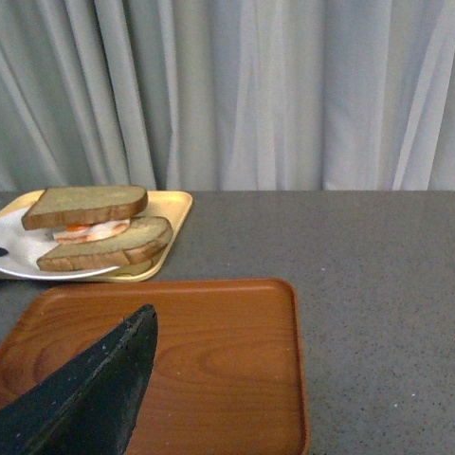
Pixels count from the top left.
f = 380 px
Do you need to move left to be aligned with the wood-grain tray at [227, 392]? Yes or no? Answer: Yes.
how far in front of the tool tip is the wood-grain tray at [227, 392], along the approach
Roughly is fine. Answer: Around 15 cm.
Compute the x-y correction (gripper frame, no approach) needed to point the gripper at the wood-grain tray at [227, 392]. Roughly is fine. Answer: Left: 6 cm; down: 23 cm.
